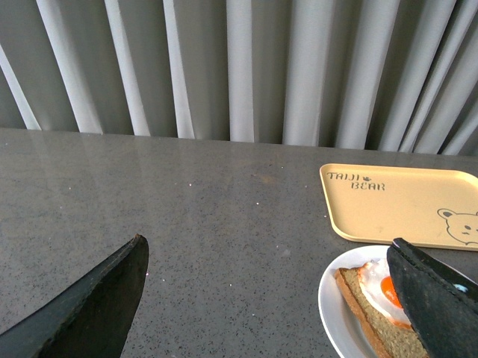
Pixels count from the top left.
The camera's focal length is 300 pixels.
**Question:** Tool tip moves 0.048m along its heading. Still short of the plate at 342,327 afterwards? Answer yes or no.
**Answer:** Yes.

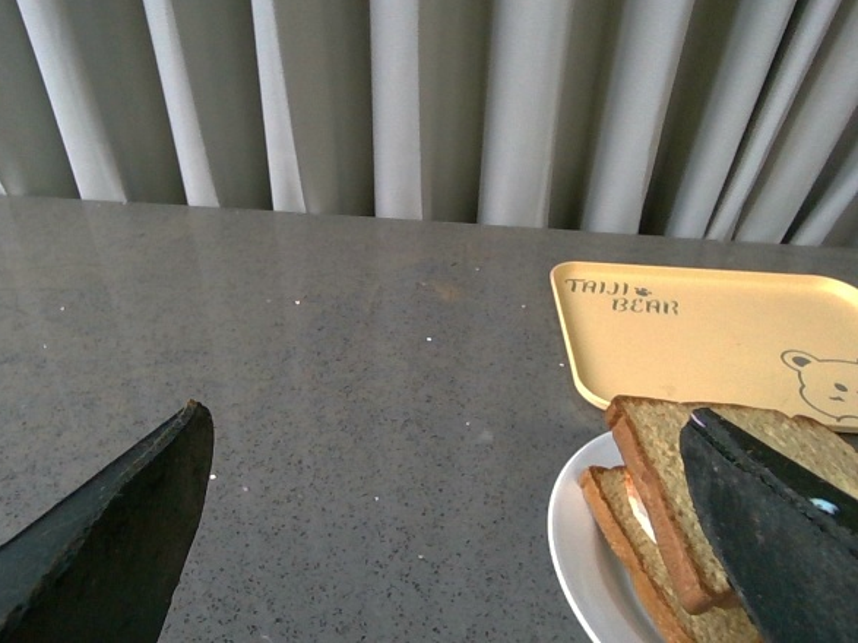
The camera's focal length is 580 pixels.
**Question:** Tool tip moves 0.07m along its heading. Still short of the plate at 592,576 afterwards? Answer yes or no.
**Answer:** Yes.

